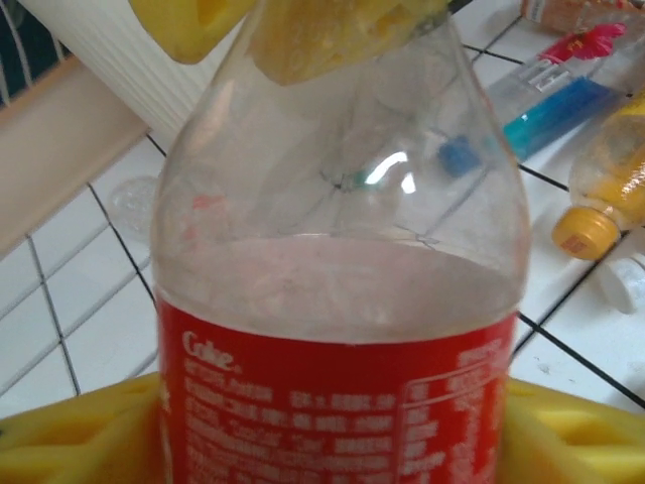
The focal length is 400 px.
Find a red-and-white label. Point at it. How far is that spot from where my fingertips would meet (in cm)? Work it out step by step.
Where the fingertips would meet: at (326, 389), depth ≈ 9.4 cm
Red-and-white label: at (263, 408), depth ≈ 5.4 cm
Forward = object depth - fingertip depth = 5.4 - 9.4 = -4.0 cm
Right of the fingertips ≈ -0.9 cm
Down from the fingertips ≈ -1.2 cm
Total distance = sqrt(forward^2 + right^2 + down^2) = sqrt((-4.0)^2 + (-0.9)^2 + (-1.2)^2) = 4.3 cm
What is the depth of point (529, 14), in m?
0.36
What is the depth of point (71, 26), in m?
0.25
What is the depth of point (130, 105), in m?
0.32
